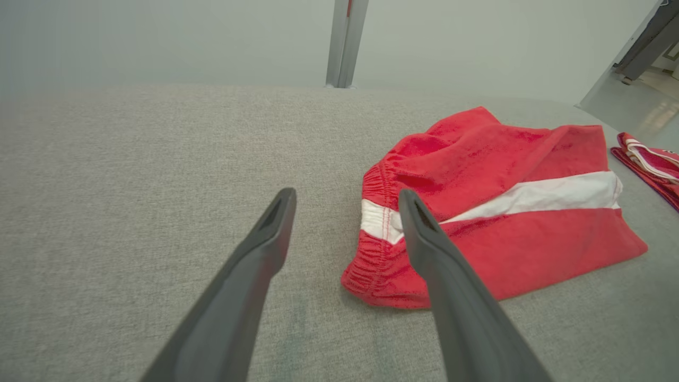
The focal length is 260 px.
Out of the spot at pixel x=102, y=311 and the spot at pixel x=396, y=64, which is closer in?
a: the spot at pixel x=396, y=64 b: the spot at pixel x=102, y=311
b
How far is the spot at pixel x=203, y=55 from where the picture was taken?
a: 39 cm b: 59 cm
b
Camera-to-spot at pixel x=551, y=302 range?
a: 10 cm b: 14 cm c: 7 cm d: 20 cm
d
